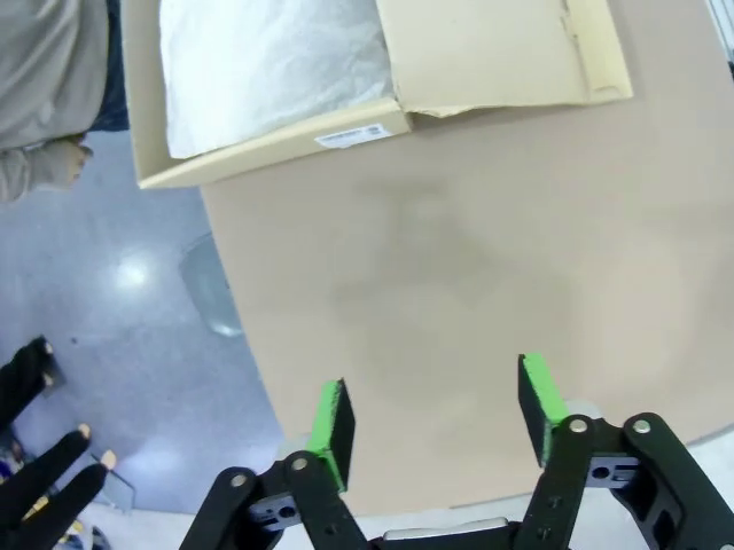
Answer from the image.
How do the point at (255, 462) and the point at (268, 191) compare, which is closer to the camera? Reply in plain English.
the point at (268, 191)
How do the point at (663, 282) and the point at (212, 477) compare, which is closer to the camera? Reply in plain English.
the point at (663, 282)
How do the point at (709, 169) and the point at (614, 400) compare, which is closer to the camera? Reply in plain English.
the point at (709, 169)
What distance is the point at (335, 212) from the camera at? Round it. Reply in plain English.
I'd estimate 40 cm.
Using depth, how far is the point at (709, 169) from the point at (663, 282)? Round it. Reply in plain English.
About 13 cm apart.
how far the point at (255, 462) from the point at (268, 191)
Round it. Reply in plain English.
155 cm or so.
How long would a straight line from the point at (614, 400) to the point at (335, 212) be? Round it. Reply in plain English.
~36 cm
